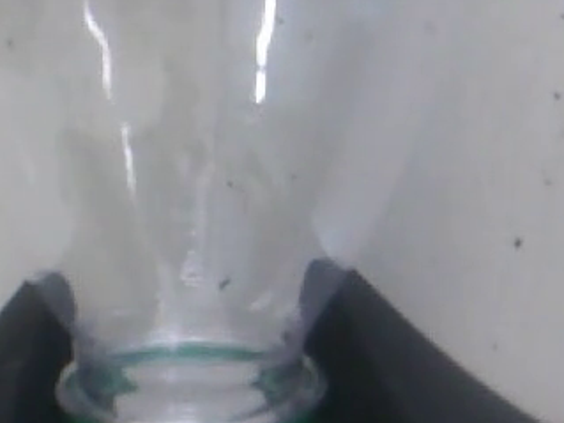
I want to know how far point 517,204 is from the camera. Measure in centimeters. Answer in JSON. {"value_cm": 13.2}
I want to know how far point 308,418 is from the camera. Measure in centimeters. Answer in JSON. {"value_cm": 11.0}
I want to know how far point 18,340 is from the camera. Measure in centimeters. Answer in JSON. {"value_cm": 9.9}
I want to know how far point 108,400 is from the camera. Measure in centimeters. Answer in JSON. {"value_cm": 10.6}
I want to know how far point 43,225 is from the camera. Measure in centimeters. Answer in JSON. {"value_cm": 15.5}
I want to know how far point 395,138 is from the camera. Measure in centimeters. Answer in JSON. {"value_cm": 13.5}
